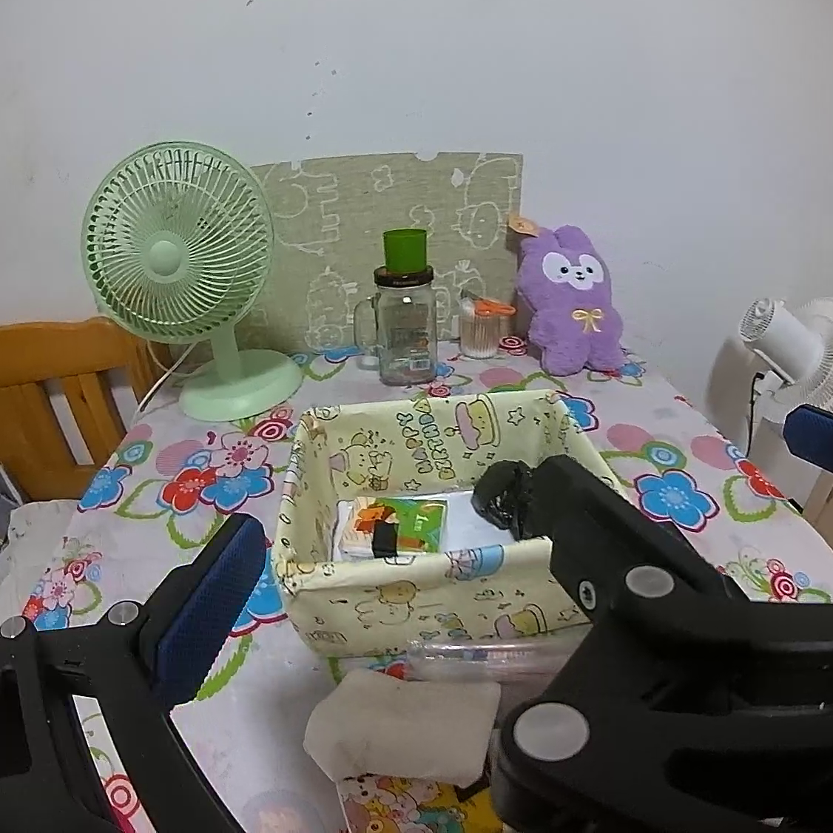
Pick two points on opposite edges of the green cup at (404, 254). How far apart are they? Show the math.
Physical span: about 5.3 cm
Opposite edges: (404, 228), (405, 274)
Span in pixels = sqrt((405 - 404)^2 + (274 - 228)^2) = 46 px
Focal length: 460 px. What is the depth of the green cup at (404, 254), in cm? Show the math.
Depth = focal length * physical span / span in pixels = 460 * 5.3 / 46 = 53.0 cm
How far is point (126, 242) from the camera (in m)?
0.343
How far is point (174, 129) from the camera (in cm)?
47.6
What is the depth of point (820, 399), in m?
0.581
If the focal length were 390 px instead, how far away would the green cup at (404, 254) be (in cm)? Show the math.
Depth = focal length * physical span / span in pixels = 390 * 5.3 / 46 = 44.9 cm
